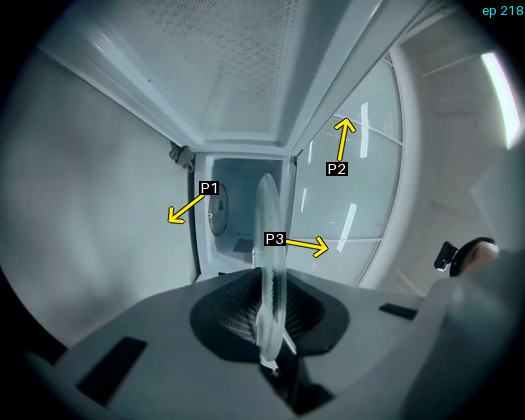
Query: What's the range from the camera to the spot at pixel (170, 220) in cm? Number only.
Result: 23.1
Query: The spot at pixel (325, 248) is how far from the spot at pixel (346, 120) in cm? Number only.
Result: 117.2
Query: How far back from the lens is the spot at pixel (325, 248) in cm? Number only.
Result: 112.3
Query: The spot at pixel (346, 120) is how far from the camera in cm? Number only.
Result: 77.2
